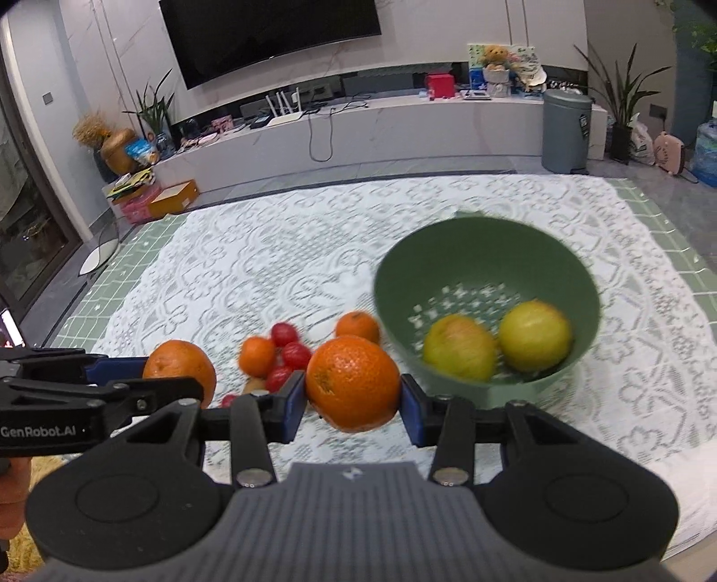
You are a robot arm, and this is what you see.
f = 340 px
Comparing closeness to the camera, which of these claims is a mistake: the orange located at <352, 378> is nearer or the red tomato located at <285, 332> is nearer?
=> The red tomato is nearer
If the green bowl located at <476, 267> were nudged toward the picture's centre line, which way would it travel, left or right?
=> Left
